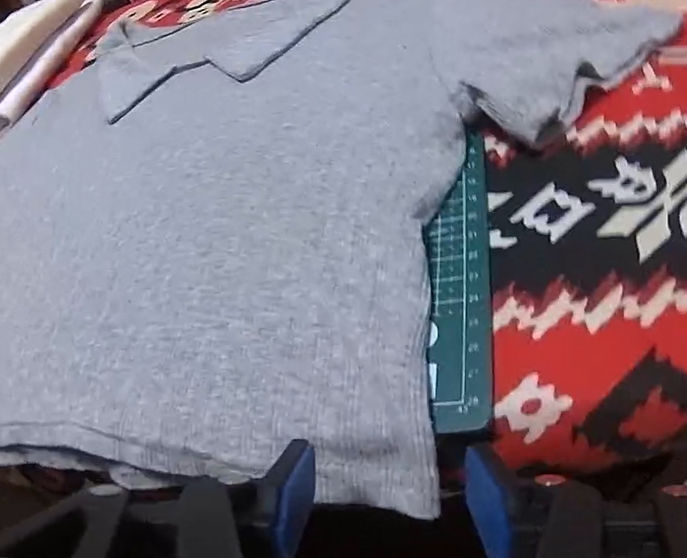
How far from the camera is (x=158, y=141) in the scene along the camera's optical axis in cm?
36.1

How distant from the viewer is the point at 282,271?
245mm

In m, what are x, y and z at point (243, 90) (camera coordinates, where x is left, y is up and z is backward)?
(0.065, 0.122, -0.359)

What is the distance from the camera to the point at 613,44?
26.8 cm

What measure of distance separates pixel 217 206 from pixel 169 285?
5.0 centimetres

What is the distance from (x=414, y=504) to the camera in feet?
0.56

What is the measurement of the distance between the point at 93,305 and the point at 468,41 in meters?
0.25

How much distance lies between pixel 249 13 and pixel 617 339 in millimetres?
388

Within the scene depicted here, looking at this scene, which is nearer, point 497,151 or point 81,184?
point 497,151

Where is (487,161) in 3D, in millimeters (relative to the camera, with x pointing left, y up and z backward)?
(-64, 53, -252)

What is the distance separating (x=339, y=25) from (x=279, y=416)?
28.0 centimetres

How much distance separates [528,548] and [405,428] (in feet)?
0.33

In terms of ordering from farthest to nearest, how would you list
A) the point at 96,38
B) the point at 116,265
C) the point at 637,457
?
the point at 96,38 > the point at 116,265 > the point at 637,457

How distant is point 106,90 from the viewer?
0.45 metres

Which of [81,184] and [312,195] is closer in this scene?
[312,195]

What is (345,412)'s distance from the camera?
0.632 feet

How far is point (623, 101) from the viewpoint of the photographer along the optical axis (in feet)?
0.81

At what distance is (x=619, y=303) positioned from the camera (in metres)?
0.18

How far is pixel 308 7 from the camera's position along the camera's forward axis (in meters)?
0.40

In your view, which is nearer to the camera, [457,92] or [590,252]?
[590,252]

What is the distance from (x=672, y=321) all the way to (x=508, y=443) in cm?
7.0

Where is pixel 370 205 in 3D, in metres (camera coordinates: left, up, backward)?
(-0.012, 0.032, -0.250)

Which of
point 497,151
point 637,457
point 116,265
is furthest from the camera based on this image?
point 116,265
